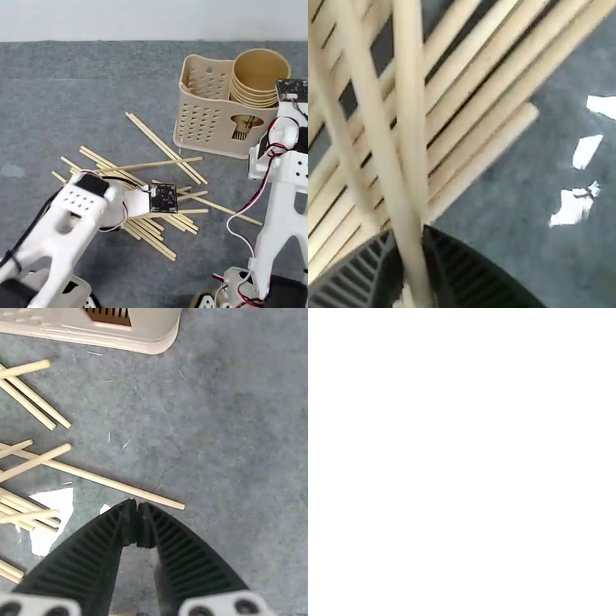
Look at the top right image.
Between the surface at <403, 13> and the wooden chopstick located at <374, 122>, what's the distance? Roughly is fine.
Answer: It comes to 3 cm.
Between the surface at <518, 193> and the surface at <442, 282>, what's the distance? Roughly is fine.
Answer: It comes to 5 cm.
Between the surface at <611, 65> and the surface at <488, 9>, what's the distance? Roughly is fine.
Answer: It comes to 4 cm.
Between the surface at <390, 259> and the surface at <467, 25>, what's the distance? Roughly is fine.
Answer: It comes to 7 cm.
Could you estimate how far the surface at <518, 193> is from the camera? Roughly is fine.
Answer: 15 cm.
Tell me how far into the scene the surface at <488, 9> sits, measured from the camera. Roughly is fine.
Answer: Around 12 cm.
